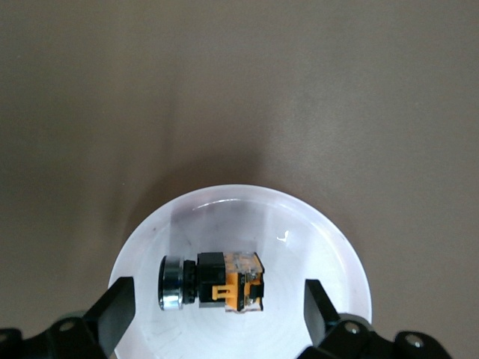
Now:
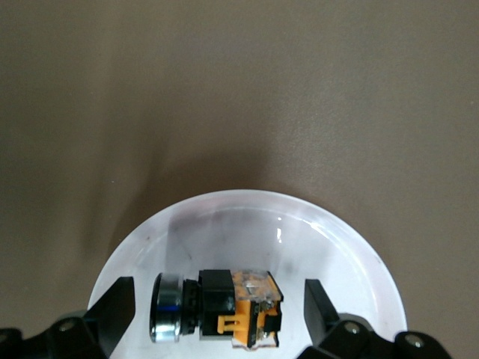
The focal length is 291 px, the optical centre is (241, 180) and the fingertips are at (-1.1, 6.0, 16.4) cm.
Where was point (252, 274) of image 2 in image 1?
[241, 254]
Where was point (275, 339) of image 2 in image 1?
[260, 304]
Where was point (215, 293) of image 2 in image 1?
[210, 269]
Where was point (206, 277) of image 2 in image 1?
[203, 258]
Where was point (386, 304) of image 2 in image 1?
[353, 276]
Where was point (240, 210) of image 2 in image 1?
[229, 202]
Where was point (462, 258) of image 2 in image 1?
[416, 236]
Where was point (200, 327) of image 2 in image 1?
[199, 297]
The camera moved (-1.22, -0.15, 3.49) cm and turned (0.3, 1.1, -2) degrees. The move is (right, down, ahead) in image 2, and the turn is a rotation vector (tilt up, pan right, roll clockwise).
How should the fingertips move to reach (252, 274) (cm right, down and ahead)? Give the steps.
Same point in image 1: (241, 254)
Lens distortion: small
Without the rotation = (241, 254) rotated by (-0.3, -1.1, 2) degrees = (233, 256)
Parallax in x = 233 - 252 = -19 px
Pixels from centre = 233 - 241 = -8 px
Depth = (focal length * move right - pixels from centre * move ahead) / parallax = (291 * (-1.22) - (-8) * 3.49) / (-19) = (-355.02 - (-27.92)) / (-19) = -327.1 / (-19) = 17.2 cm
Right of the camera = (x - centre x) * depth / focal length = (252 - 241) * 17.2 / 291 = 0.7 cm
Down from the camera = (y - centre y) * depth / focal length = (274 - 180) * 17.2 / 291 = 5.6 cm
From the fingertips = (right, down, depth) - fingertips = (0.7, 5.6, 17.2) - (-1.1, 6.0, 16.4) = (1.8, -0.4, 0.8) cm
Is that point where the fingertips would close? maybe
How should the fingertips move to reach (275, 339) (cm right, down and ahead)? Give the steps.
Same point in image 1: (260, 304)
Lens distortion: small
Without the rotation = (260, 304) rotated by (-0.3, -1.1, 2) degrees = (250, 306)
Parallax in y = 306 - 339 = -33 px
Pixels from centre = 306 - 180 = 126 px
Depth = (focal length * move down - pixels from centre * move ahead) / parallax = (291 * (-0.15) - 126 * 3.49) / (-33) = (-43.65 - 439.74) / (-33) = -483.39 / (-33) = 14.6 cm
Right of the camera = (x - centre x) * depth / focal length = (275 - 241) * 14.6 / 291 = 1.7 cm
Down from the camera = (y - centre y) * depth / focal length = (339 - 180) * 14.6 / 291 = 8.0 cm
From the fingertips = (right, down, depth) - fingertips = (1.7, 8.0, 14.6) - (-1.1, 6.0, 16.4) = (2.8, 2.0, -1.8) cm
Is that point where the fingertips would close? no
